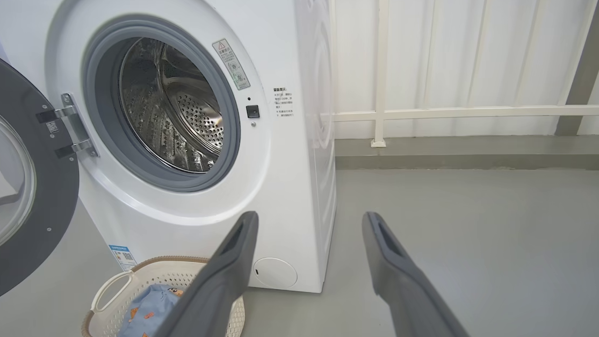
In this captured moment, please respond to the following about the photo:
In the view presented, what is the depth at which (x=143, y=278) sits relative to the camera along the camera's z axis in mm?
618

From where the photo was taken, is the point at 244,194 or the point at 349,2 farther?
the point at 349,2

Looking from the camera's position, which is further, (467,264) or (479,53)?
(479,53)

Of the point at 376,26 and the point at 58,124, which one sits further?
the point at 376,26

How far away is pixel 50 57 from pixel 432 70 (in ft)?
4.004

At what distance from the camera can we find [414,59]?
112.8cm

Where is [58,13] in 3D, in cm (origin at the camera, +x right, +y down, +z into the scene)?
(-40.6, -26.2, 43.9)

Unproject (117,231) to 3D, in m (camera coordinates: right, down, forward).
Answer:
(-0.459, 0.159, 0.669)

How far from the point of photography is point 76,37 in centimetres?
46.8

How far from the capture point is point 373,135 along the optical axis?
1.292 metres

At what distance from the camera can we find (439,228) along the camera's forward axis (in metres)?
0.824

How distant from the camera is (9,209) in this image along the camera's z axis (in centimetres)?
45.1

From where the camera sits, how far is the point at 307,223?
1.734 ft

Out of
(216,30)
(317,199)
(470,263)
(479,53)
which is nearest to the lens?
(216,30)

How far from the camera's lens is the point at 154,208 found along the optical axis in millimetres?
625

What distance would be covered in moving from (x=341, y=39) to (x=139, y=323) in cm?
116.5

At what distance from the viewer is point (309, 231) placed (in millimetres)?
537

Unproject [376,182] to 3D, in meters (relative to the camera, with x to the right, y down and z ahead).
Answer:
(0.320, 0.058, 1.127)

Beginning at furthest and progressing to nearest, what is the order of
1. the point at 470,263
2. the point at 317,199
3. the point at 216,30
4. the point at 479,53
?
1. the point at 479,53
2. the point at 470,263
3. the point at 317,199
4. the point at 216,30

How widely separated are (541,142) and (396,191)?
0.712 meters

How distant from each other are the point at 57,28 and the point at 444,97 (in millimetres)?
1267

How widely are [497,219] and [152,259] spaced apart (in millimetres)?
995

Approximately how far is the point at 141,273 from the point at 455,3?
1345mm
